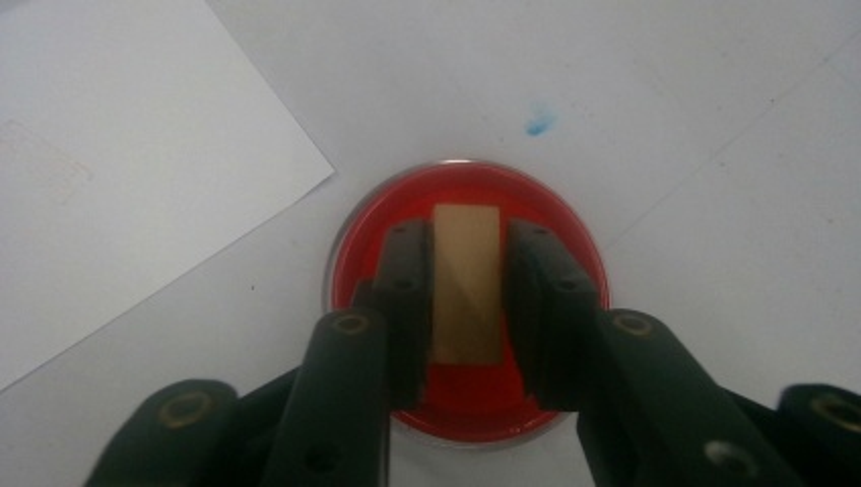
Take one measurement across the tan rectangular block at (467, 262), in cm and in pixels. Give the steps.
True span ≈ 3.5 cm
Edge pixels: (467, 205), (467, 364)
Apparent span = 364 - 205 = 159 px
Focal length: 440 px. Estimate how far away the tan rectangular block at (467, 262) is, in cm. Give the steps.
Depth = focal length · true span / apparent span = 440 · 3.5 / 159 = 9.7 cm
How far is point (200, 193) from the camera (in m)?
0.13
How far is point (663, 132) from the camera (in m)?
0.16
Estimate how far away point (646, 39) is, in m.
0.17
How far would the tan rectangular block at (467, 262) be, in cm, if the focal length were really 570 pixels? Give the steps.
Depth = focal length · true span / apparent span = 570 · 3.5 / 159 = 12.5 cm
